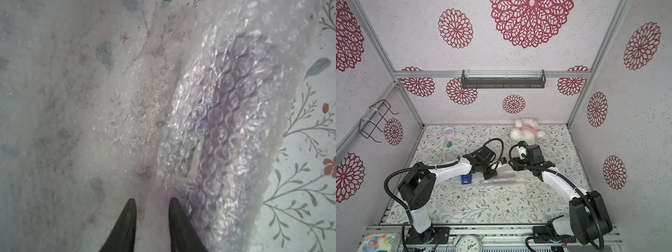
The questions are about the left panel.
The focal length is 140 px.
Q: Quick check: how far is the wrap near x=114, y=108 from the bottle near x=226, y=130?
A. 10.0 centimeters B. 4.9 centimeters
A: A.
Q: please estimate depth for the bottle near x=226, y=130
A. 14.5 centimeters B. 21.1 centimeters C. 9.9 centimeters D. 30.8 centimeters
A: C.
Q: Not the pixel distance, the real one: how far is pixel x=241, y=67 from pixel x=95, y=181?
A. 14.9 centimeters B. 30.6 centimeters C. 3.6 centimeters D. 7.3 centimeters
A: A.
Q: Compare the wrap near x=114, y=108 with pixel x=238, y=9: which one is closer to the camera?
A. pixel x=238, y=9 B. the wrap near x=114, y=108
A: A.
